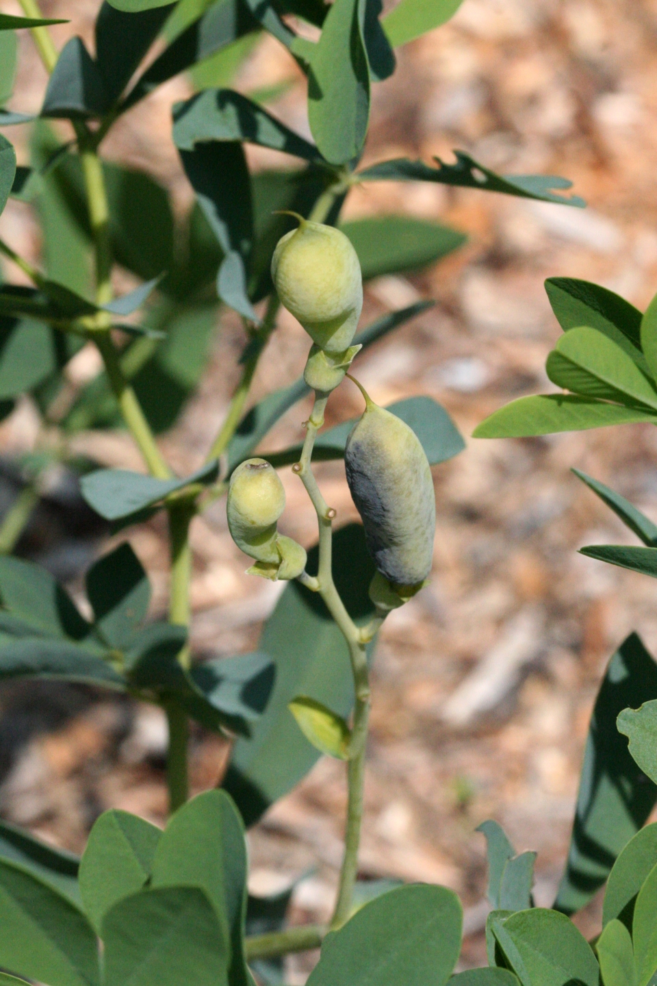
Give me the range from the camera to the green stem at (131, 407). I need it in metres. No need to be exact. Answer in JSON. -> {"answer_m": 0.33}
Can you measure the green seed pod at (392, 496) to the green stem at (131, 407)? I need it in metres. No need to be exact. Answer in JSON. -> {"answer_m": 0.12}
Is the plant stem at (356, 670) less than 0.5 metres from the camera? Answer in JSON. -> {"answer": true}
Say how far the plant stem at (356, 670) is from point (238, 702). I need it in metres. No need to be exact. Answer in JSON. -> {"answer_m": 0.06}
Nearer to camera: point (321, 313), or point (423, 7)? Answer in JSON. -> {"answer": "point (321, 313)"}
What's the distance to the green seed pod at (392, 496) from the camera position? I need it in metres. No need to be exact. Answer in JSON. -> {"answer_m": 0.22}
